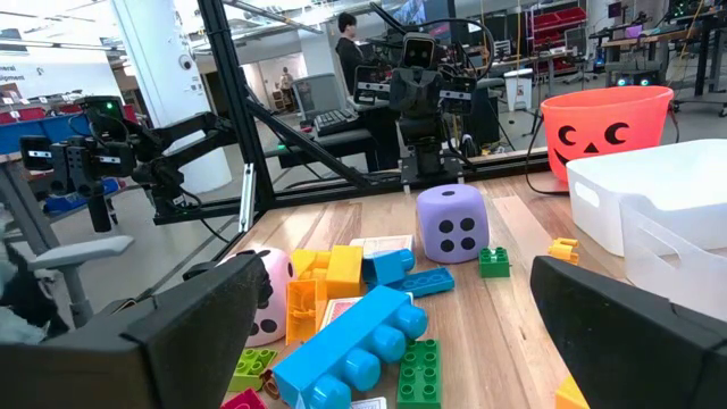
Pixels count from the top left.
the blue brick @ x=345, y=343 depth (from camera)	28.9 centimetres
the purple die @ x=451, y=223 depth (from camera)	44.6 centimetres
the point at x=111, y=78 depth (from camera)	450.0 centimetres
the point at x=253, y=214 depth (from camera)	78.4 centimetres
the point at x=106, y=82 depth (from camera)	444.2 centimetres
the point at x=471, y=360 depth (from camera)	31.3 centimetres
